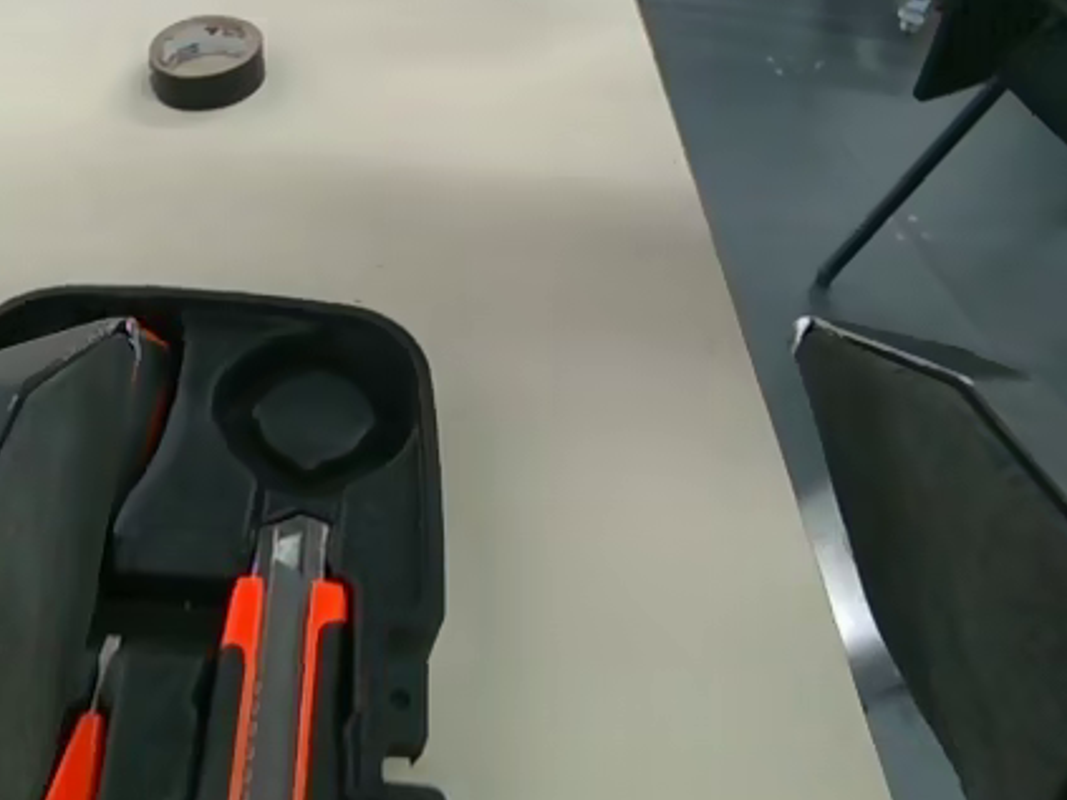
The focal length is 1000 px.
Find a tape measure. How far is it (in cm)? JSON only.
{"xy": [205, 61], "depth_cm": 43.9}
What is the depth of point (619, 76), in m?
0.456
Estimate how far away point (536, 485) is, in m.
0.294
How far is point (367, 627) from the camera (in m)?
0.234
